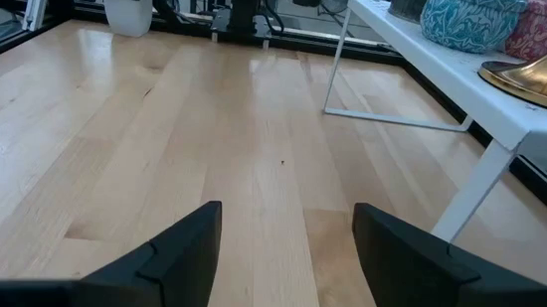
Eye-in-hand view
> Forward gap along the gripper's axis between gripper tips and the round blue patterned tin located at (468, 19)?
5.5 inches
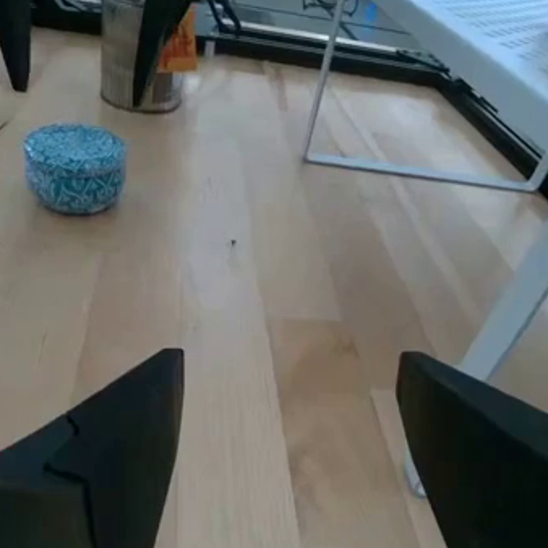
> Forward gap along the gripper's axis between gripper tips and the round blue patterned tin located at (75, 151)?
9.0 inches
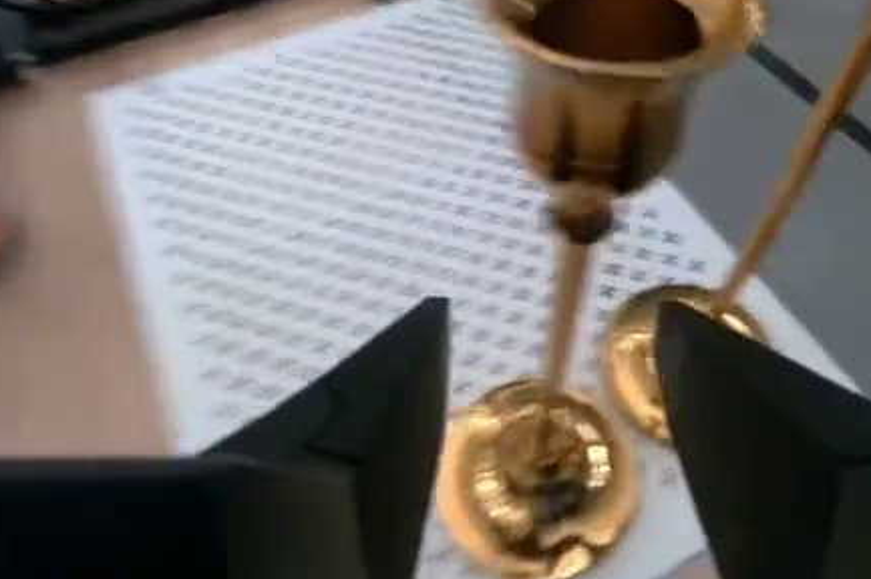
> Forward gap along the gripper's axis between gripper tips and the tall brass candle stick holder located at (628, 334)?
4.7 inches
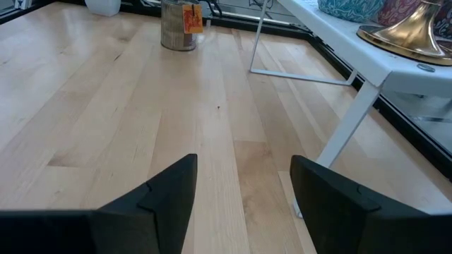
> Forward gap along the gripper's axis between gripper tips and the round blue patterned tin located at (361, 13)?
5.6 inches
